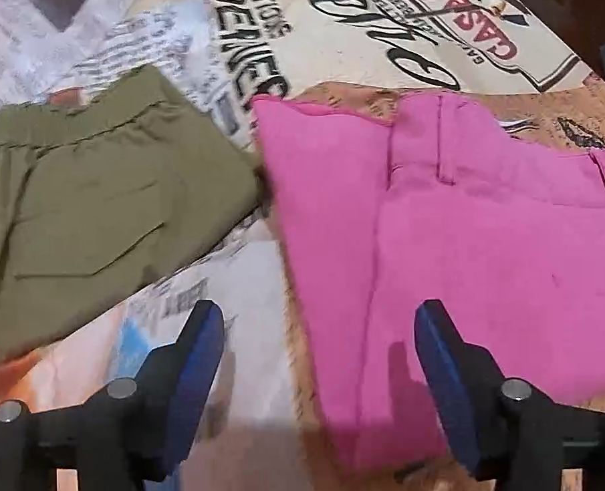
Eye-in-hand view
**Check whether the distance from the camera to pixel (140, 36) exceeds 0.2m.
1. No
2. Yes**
2

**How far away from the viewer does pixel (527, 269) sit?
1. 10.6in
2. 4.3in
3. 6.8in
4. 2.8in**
3

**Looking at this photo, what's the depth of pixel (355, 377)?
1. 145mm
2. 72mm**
1

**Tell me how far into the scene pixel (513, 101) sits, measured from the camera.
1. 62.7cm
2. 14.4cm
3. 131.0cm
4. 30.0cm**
4

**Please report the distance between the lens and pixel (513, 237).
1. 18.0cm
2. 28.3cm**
1

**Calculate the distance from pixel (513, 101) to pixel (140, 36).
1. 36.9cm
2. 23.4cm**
1

